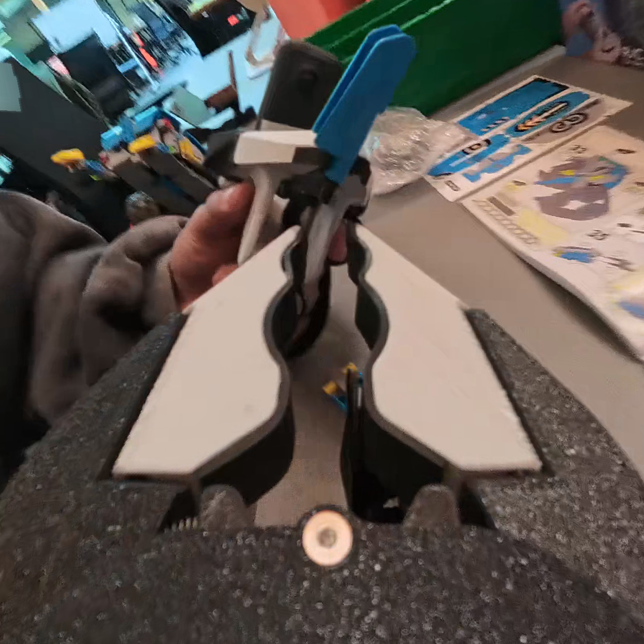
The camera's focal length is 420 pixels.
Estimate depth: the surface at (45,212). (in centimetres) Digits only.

42.0

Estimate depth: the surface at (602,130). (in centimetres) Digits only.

31.1

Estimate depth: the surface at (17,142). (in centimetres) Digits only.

105.1

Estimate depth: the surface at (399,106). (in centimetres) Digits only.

43.3

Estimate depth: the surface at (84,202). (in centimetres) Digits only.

109.9

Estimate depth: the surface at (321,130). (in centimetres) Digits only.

12.6

